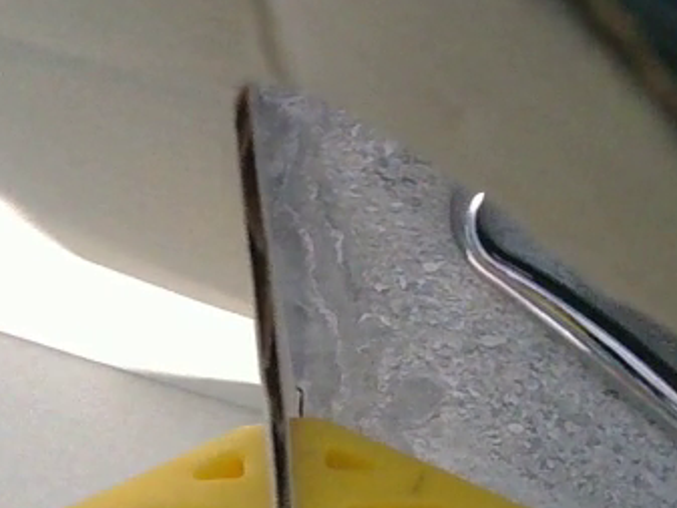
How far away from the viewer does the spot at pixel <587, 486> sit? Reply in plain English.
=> The distance from the camera to the spot at pixel <587, 486> comes out to 18.9cm.
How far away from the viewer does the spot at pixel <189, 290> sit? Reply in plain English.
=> The distance from the camera to the spot at pixel <189, 290> comes out to 19.8cm.
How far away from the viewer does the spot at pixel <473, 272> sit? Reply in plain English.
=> The distance from the camera to the spot at pixel <473, 272> comes out to 20.0cm.
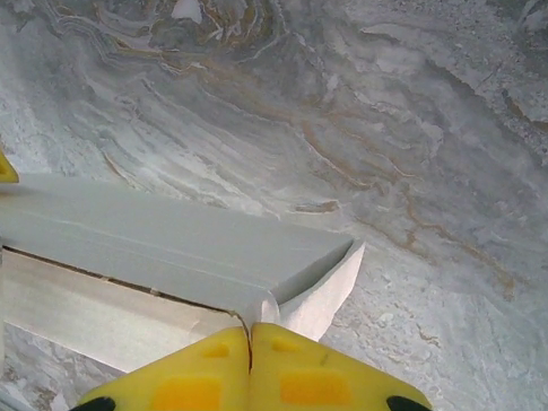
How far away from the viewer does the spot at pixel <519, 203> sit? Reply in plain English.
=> The distance from the camera to the spot at pixel <519, 203> comes out to 23.0cm.
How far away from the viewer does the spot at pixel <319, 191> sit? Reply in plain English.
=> The distance from the camera to the spot at pixel <319, 191> comes out to 25.3cm.
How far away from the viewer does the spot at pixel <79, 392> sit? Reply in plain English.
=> The distance from the camera to the spot at pixel <79, 392> comes out to 29.4cm.
